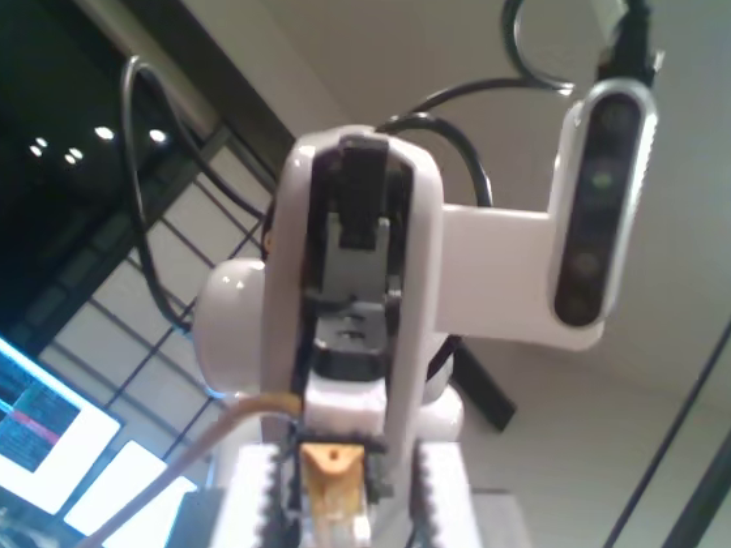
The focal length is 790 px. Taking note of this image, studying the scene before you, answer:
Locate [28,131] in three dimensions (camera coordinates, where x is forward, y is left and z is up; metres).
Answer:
(3.789, 1.589, 0.673)

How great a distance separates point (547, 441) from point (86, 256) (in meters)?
2.711

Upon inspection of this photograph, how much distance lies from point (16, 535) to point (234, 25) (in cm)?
245.6

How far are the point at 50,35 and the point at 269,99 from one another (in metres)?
1.061

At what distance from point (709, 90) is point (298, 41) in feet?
6.401

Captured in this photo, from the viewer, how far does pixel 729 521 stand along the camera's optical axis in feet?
12.029

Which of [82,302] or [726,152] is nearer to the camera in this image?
[726,152]

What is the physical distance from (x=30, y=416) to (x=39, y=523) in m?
0.373

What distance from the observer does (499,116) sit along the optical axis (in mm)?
3246

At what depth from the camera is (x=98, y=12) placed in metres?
3.764

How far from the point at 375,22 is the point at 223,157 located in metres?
1.244

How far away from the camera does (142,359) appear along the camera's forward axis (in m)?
4.150

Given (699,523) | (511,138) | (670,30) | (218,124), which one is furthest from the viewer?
(218,124)

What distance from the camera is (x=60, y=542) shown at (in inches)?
99.24

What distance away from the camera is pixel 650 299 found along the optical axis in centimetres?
371.3

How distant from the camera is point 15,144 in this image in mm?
3760

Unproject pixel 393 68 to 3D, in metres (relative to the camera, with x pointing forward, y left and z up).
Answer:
(3.528, -0.124, 0.906)

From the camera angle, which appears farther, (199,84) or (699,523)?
(199,84)

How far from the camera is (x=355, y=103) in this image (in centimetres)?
395.6

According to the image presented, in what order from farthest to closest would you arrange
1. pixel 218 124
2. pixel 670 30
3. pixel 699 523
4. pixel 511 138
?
pixel 218 124
pixel 511 138
pixel 670 30
pixel 699 523

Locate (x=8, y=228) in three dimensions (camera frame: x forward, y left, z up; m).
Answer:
(3.764, 1.673, 0.211)

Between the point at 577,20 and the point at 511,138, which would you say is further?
the point at 511,138

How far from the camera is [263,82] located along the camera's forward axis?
12.746 feet
